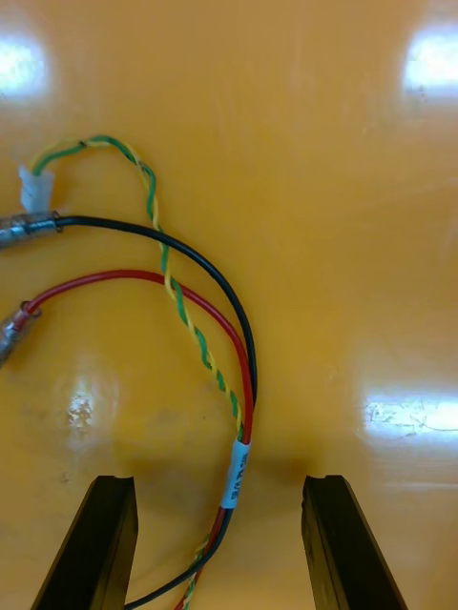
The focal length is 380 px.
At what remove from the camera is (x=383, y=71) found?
70 millimetres

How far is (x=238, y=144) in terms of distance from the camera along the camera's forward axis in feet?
0.247

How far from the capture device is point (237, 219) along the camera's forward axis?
0.081 metres

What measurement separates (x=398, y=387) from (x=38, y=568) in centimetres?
13.1

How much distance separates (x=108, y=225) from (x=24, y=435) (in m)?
0.066

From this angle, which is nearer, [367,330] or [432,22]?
[432,22]

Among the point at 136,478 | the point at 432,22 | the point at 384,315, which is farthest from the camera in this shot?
the point at 136,478

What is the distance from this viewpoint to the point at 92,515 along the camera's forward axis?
0.287ft

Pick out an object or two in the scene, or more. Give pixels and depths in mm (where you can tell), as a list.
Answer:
- white label (235, 477): 104 mm
- cables (249, 389)

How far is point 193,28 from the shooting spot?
68mm

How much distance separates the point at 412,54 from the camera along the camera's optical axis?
0.226 feet

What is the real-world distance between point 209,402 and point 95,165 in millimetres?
63

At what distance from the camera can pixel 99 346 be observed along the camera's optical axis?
0.093 m

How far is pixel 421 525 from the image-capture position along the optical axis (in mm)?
117

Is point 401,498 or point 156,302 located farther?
point 401,498

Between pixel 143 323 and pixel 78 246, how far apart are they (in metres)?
0.023

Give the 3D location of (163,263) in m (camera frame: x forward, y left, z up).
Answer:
(0.085, 0.013, 0.009)

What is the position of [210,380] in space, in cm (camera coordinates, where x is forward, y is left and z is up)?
(9.7, 0.3, -1.9)
